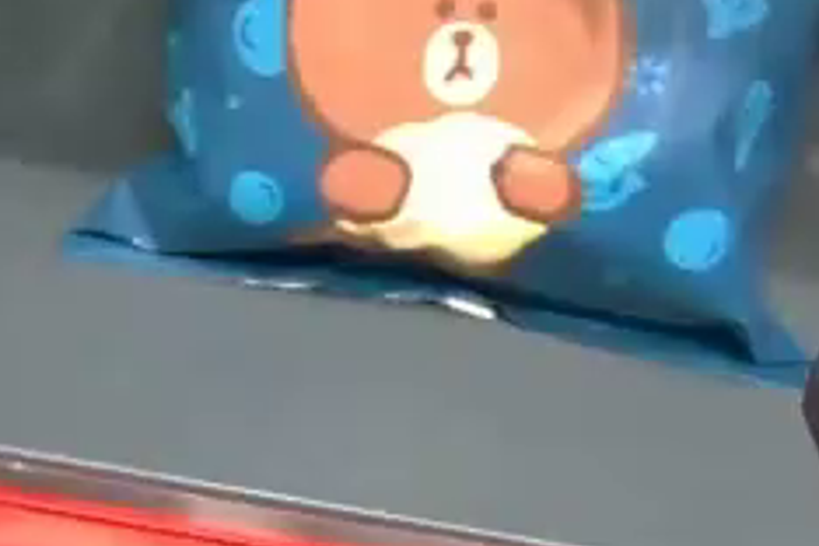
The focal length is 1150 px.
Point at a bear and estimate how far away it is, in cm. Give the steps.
Location: (460, 40)
Endpoints: (287, 37), (629, 62)
Apparent span = √((629 − 287)² + (62 − 37)²) = 343 px
Real span ≈ 8.5 cm
Depth = focal length × real span ÷ apparent span = 1150 × 8.5 ÷ 343 = 28.5 cm
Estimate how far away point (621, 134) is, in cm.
28.6
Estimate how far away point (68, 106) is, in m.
0.39
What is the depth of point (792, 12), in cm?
29.6
